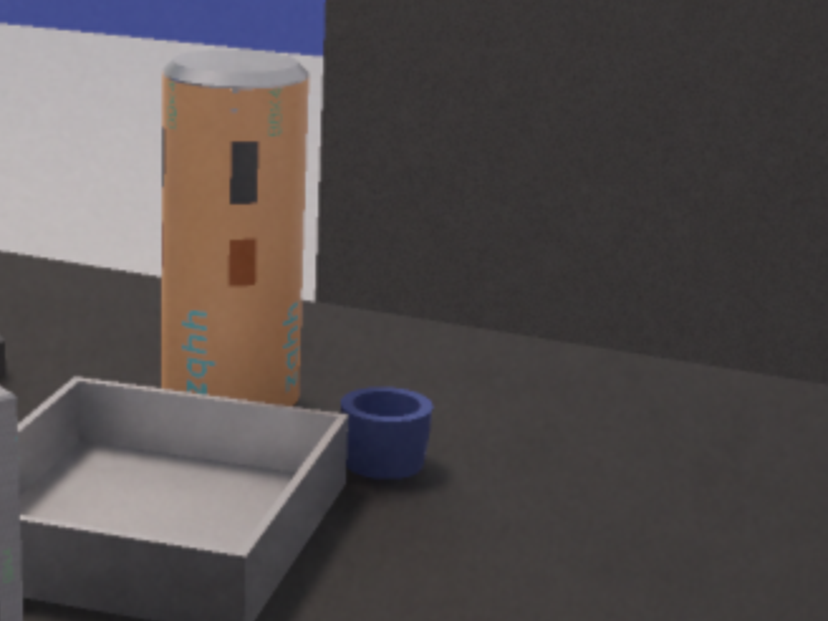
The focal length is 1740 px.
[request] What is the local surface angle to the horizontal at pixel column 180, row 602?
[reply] 90°
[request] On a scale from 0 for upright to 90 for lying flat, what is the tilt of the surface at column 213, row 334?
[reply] 0°
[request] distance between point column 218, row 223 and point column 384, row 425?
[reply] 94 mm
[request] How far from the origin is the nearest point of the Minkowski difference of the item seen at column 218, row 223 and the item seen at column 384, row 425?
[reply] 33 mm
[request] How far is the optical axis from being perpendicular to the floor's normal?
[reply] 18°
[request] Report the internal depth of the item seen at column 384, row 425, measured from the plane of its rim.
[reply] 17 mm
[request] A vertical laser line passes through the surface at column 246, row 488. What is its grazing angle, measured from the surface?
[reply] 90°
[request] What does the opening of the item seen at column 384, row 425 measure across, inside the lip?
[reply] 25 mm
